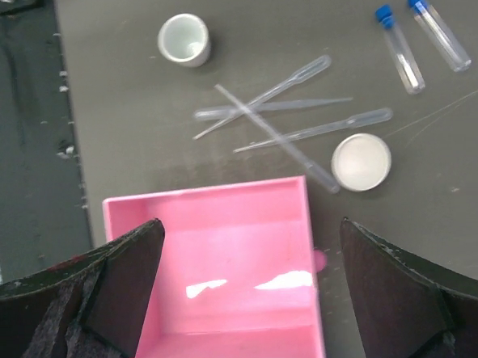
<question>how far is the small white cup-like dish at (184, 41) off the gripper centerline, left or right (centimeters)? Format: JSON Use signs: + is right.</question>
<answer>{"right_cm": -7.0}</answer>
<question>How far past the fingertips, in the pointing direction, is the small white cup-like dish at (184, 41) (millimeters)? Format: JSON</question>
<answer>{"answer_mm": 230}</answer>
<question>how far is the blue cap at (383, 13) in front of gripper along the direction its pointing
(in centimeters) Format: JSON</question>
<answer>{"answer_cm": 23.2}</answer>
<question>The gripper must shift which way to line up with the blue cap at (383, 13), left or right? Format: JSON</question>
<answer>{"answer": "right"}</answer>
